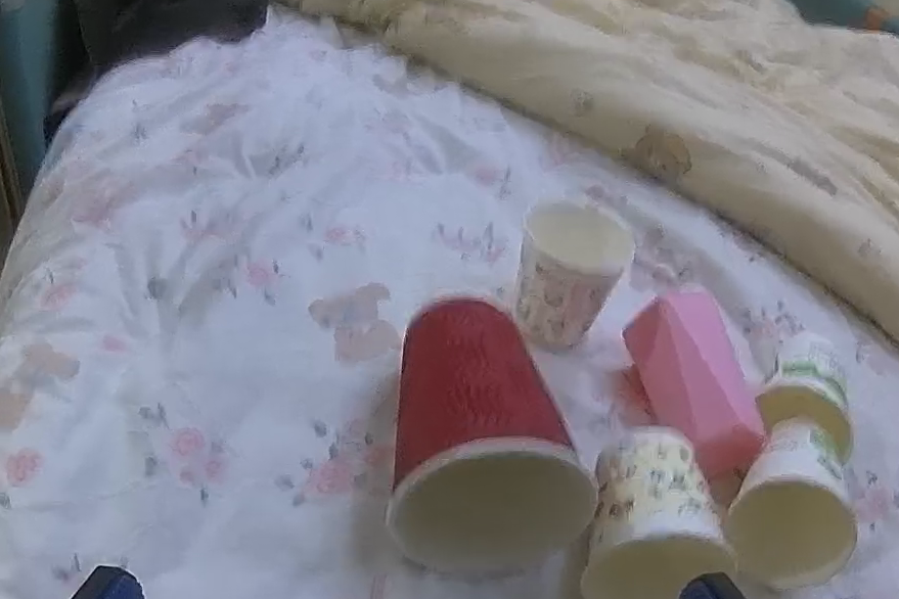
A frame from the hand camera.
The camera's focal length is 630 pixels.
Subtracting the camera distance of the cream comforter from that of the small patterned paper cup located at <572, 258>, is the result positive or negative?
Answer:
Negative
A caption banner slides in from one edge of the photo. From which edge, bottom or top, must it come to cover the cream comforter before the small patterned paper cup located at <572, 258>?
Answer:
Top
Moving straight at a fixed speed, which of the small patterned paper cup located at <572, 258> or the cream comforter would take the camera fewer seconds to touch?
Answer:
The small patterned paper cup
If the image is rotated 180 degrees, which side of the cream comforter does the red ribbed paper cup located at <493, 489> end up on: right or left?
Answer:
Right
Which half of the frame is the worse place to drop a tool that must not touch the cream comforter, left or right?
Answer:
Right
